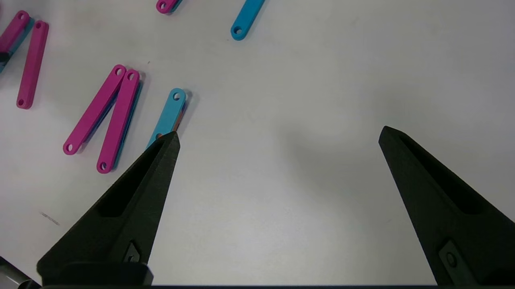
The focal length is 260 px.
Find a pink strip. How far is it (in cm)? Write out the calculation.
Position in the image: (40, 32)
Edge pixels: (22, 108), (42, 21)
Size in pixels = √((42 − 22)² + (108 − 21)²) = 89 px
Actual size ≈ 12.7 cm
Distance = focal length × actual size / size in pixels = 260 × 12.7 / 89 = 37.1 cm
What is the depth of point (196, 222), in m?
0.282
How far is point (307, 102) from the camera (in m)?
0.275
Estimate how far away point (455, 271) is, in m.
0.077
